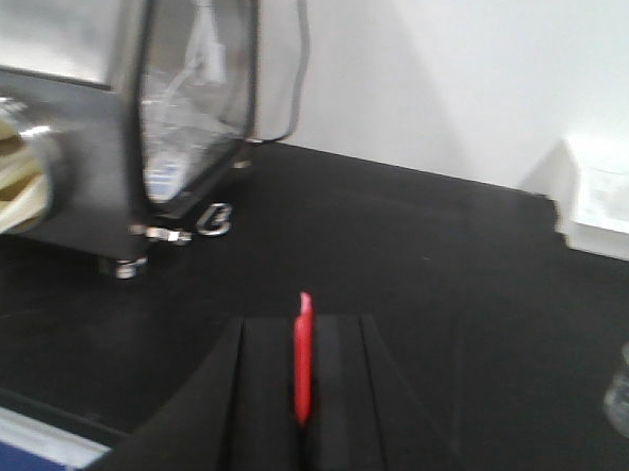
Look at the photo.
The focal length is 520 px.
the camera and point (217, 134) less than 60 centimeters apart?
=> no
which one closer to camera, point (468, 312) or point (266, 69)?
=> point (468, 312)
Estimate how far point (217, 134) lies from point (266, 69) in the physical scene.
=> 24.4 centimeters
what depth is point (141, 327) at
=> 54.8 centimeters
How far off is point (452, 254) from point (14, 424)?
=> 56.4 centimeters
Is point (277, 16) at less than 130 centimeters from the camera?
=> yes
closest to cam between point (14, 424) and point (452, 254)?
=> point (14, 424)
What's the 3D distance point (277, 16) to point (141, 327)?
=> 66.7 centimeters
